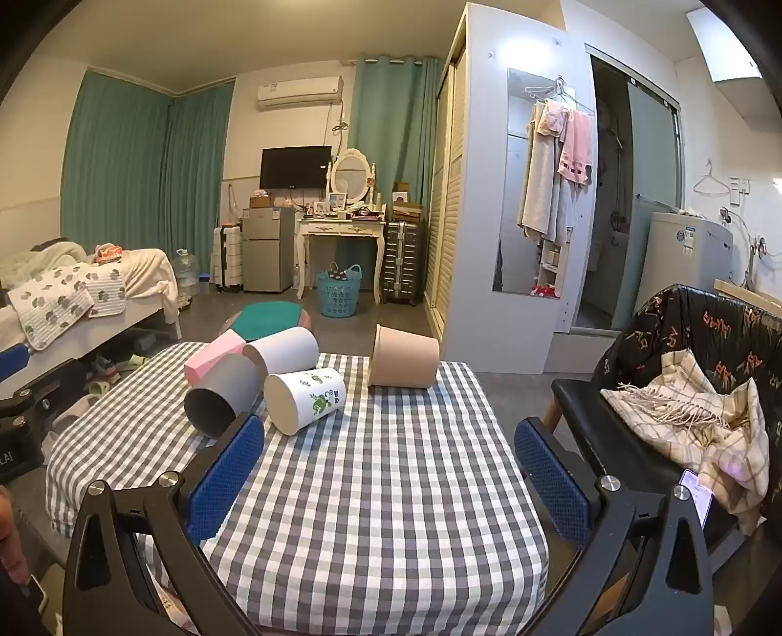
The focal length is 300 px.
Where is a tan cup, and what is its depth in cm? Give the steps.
Position in the image: (405, 357)
Edge pixels: (370, 355), (437, 369)
Size in pixels = √((437 - 370)² + (369 - 355)²) = 68 px
Real size ≈ 9.1 cm
Distance from the camera = focal length · real size / size in pixels = 300 · 9.1 / 68 = 40.1 cm
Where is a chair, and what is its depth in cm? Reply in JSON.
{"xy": [598, 424], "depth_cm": 43.2}
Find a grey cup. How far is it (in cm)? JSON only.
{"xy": [223, 393], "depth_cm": 27.4}
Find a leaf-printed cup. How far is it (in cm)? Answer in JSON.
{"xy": [305, 399], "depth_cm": 30.2}
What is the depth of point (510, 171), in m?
1.207
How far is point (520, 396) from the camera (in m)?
1.349
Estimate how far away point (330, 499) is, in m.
0.235
